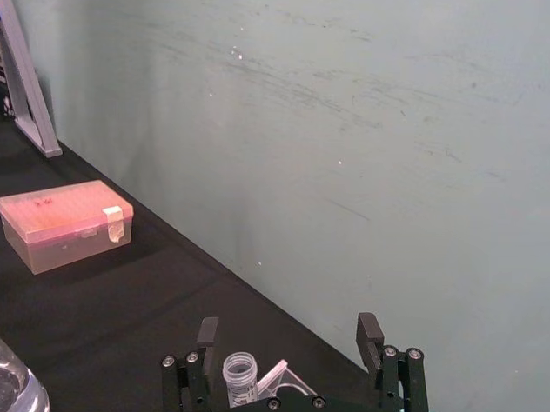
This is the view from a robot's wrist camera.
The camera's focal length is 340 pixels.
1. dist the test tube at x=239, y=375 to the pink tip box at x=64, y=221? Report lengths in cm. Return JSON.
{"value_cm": 28.7}
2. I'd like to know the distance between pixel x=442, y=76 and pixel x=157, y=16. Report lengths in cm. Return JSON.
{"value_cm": 76.4}
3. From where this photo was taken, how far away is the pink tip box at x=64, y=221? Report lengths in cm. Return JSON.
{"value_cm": 36.4}
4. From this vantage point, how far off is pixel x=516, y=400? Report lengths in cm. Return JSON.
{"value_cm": 62.2}
